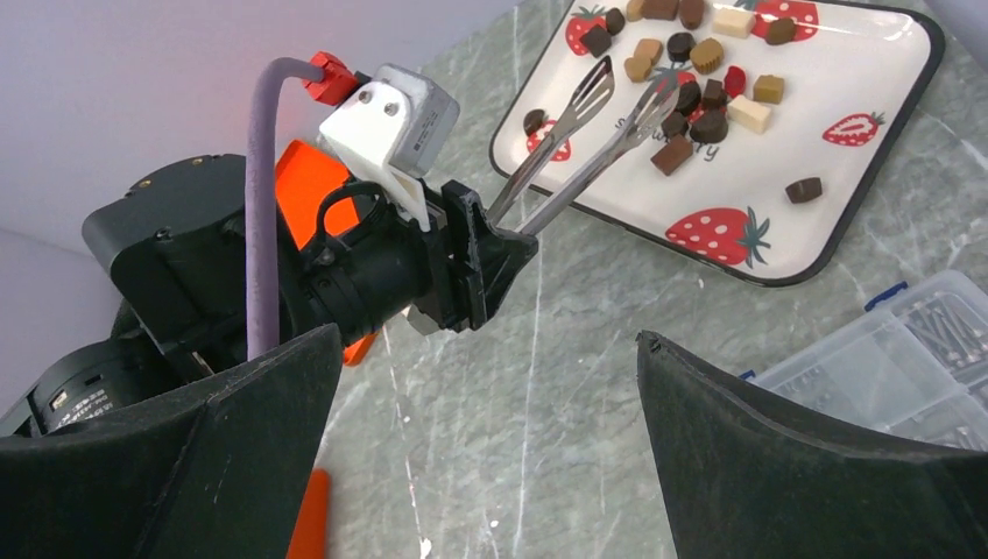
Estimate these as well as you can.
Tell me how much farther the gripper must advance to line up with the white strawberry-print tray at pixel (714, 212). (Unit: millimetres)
258

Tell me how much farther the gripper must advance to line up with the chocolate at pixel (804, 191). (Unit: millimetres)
240

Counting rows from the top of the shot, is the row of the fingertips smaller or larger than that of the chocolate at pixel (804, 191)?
Larger.

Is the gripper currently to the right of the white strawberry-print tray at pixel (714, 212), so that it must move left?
No.

